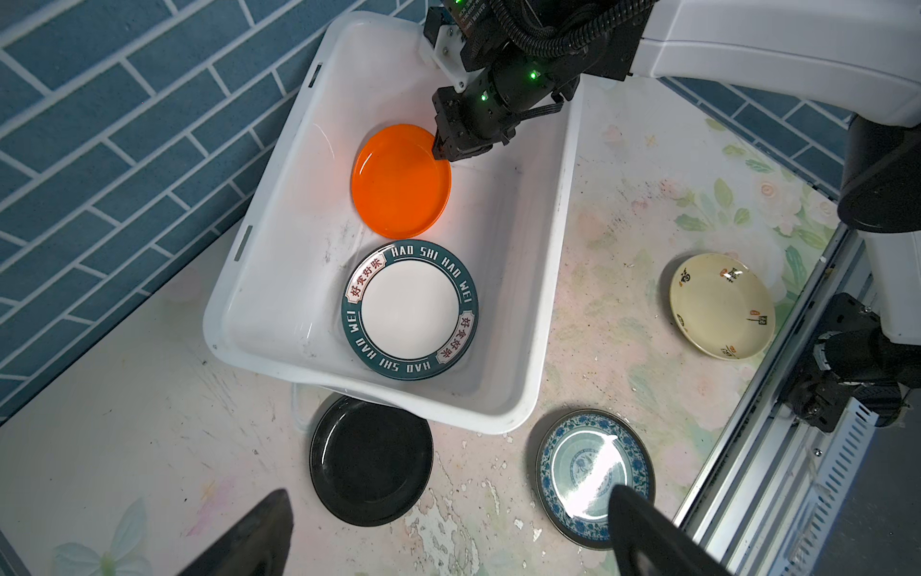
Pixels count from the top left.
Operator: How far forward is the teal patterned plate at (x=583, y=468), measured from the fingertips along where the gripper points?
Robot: About 22.4cm along the axis.
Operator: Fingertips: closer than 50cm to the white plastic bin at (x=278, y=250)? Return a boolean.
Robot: True
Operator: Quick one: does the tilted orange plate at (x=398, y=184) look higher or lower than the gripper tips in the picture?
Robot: The tilted orange plate at (x=398, y=184) is higher in the picture.
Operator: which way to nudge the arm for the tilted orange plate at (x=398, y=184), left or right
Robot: Looks like left.
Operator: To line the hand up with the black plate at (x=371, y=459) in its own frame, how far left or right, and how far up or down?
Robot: Aligning the claw with the black plate at (x=371, y=459) in the end effector's frame takes 9.2cm to the left and 24.1cm down.
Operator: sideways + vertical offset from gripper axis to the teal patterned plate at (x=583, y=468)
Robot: The gripper should go 17.7cm to the right and 26.2cm down.
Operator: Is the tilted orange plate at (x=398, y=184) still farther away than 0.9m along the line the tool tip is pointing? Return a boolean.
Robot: False
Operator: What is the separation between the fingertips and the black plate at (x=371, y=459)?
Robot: It's 34.1cm.
